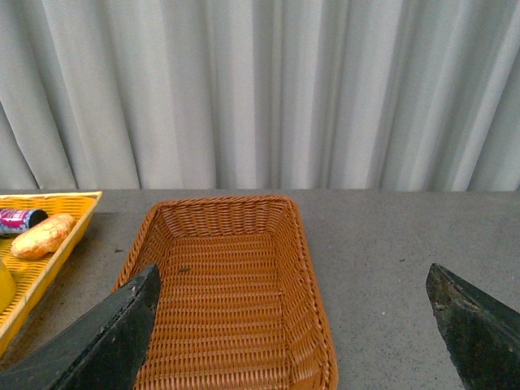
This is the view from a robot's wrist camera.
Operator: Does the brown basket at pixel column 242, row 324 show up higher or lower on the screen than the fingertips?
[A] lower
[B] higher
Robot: A
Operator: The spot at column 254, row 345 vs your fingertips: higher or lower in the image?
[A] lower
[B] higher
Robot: A
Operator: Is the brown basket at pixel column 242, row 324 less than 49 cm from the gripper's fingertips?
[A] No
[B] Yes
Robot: B
